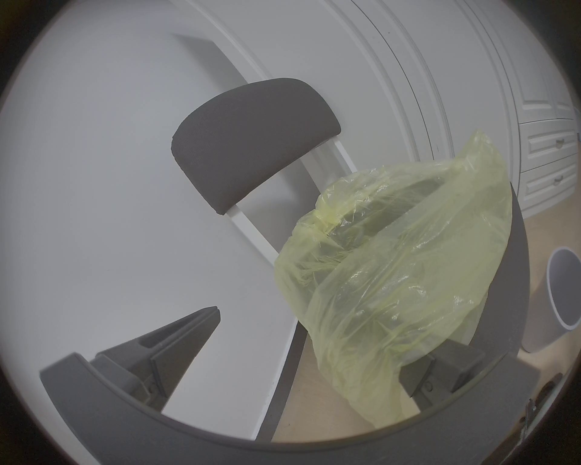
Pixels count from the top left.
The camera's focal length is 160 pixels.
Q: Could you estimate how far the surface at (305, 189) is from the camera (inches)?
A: 30.9 inches.
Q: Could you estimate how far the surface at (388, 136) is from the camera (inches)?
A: 14.1 inches.
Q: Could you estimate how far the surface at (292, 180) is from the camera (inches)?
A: 29.0 inches.
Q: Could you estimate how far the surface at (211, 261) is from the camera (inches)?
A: 16.0 inches.
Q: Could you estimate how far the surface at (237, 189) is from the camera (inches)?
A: 10.4 inches.
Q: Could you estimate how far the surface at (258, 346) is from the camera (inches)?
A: 17.5 inches.
